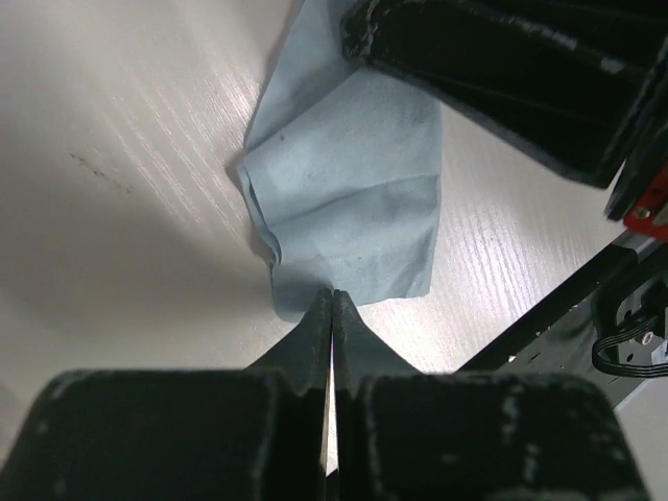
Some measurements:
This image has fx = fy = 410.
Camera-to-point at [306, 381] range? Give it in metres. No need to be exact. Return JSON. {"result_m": 0.07}
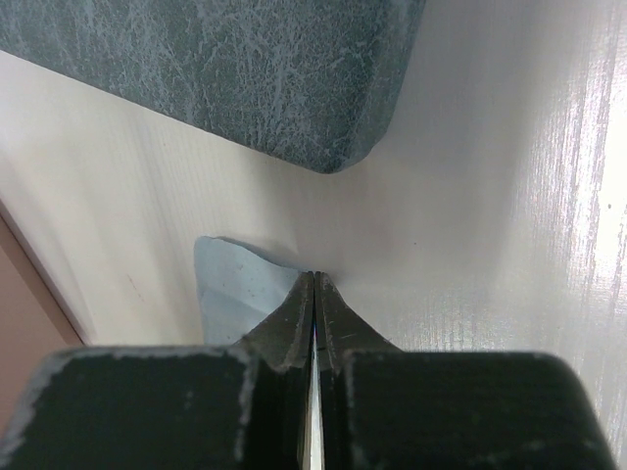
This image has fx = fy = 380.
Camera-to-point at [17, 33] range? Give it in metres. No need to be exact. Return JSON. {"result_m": 0.12}
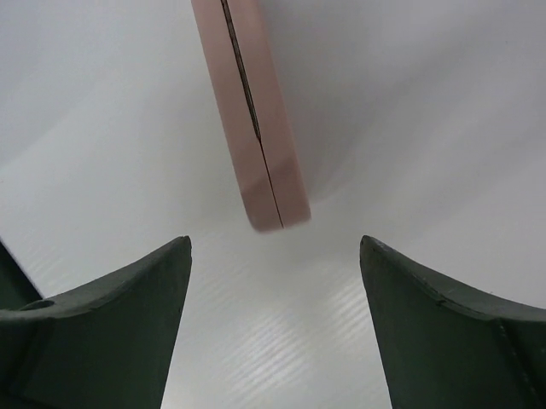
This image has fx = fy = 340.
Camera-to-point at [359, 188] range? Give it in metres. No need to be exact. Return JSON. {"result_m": 0.22}
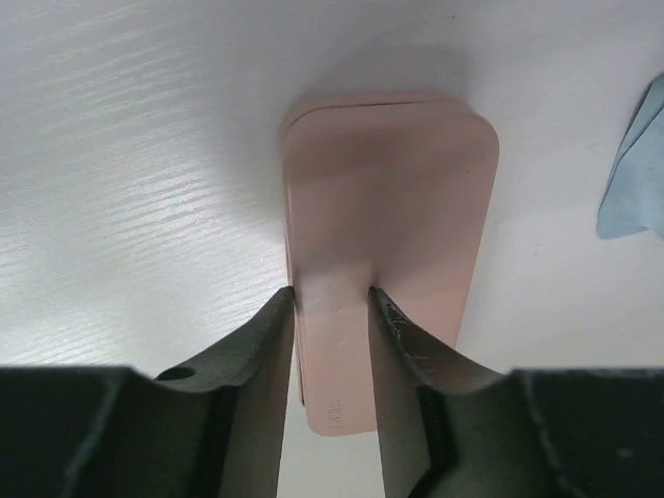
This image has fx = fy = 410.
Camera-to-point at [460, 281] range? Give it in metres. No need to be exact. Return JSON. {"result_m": 0.16}
